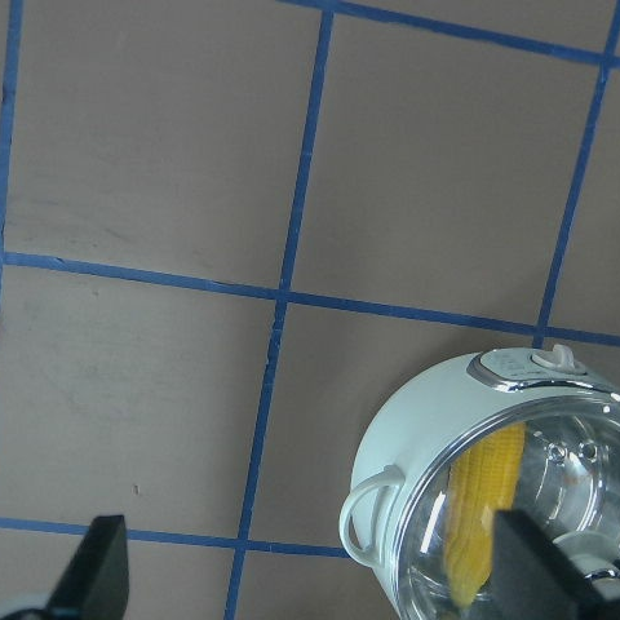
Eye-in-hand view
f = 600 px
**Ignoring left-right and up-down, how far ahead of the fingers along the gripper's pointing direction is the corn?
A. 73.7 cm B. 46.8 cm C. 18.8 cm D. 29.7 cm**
D

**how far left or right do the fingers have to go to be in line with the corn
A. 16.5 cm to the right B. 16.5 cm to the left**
A

